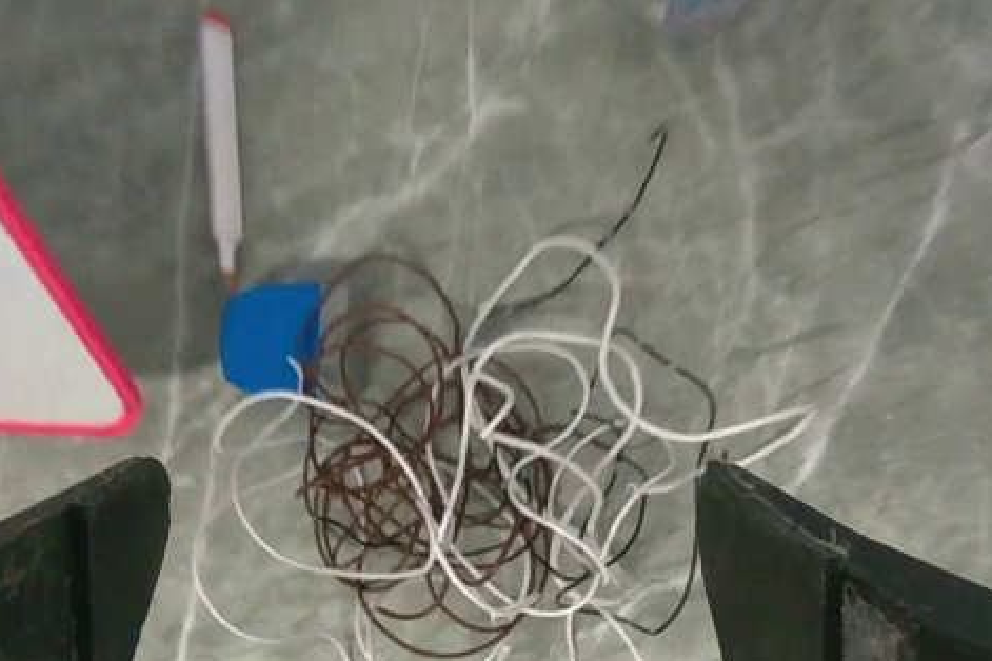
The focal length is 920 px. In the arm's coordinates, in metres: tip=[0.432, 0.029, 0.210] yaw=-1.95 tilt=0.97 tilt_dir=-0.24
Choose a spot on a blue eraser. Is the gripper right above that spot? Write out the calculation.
Blue eraser: at (272, 310)
Going straight down, the gripper lands at: (556, 457)
Offset right in the image ~ -0.104 m
Offset up in the image ~ 0.054 m
Image right, in the arm's axes = (cos(yaw), sin(yaw)) = (cos(-1.95), sin(-1.95)) = (-0.370, -0.929)
Image up, in the arm's axes = (-sin(yaw), cos(yaw)) = (0.929, -0.370)
Move = offset right * image right + offset up * image up = -0.104 * (-0.370, -0.929) + 0.054 * (0.929, -0.370) = (0.089, 0.077) m
New position = tip + move = (0.432, 0.029) + (0.089, 0.077) = (0.521, 0.106) m
Length of the move = sqrt(0.089**2 + 0.077**2) = 0.118 m
Lined up (within 0.02 m)? 0.118 >= 0.02, so no
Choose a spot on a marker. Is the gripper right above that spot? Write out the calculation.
Marker: at (215, 26)
Going straight down, the gripper lands at: (556, 457)
Offset right in the image ~ -0.135 m
Offset up in the image ~ 0.171 m
Image right, in the arm's axes = (cos(yaw), sin(yaw)) = (cos(-1.95), sin(-1.95)) = (-0.370, -0.929)
Image up, in the arm's axes = (-sin(yaw), cos(yaw)) = (0.929, -0.370)
Move = offset right * image right + offset up * image up = -0.135 * (-0.370, -0.929) + 0.171 * (0.929, -0.370) = (0.209, 0.062) m
New position = tip + move = (0.432, 0.029) + (0.209, 0.062) = (0.641, 0.091) m
Length of the move = sqrt(0.209**2 + 0.062**2) = 0.218 m
Lined up (within 0.02 m)? 0.218 >= 0.02, so no
